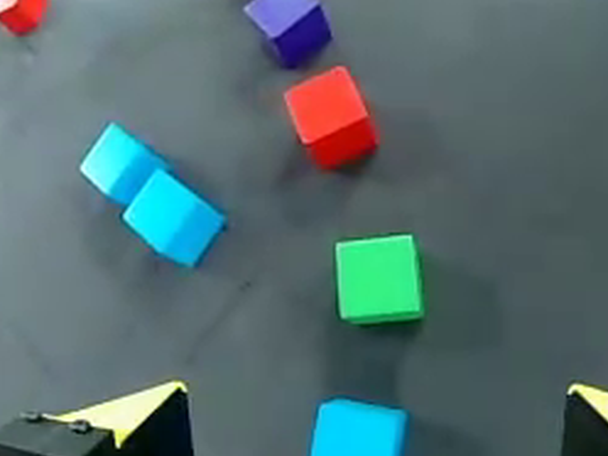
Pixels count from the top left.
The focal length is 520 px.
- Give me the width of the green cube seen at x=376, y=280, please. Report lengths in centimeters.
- around 3.2 cm
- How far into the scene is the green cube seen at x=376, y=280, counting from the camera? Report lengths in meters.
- around 0.195 m
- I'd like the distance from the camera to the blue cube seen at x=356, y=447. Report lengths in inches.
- around 6.9 in
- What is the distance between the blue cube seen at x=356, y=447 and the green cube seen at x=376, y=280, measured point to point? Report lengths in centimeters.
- around 6.4 cm
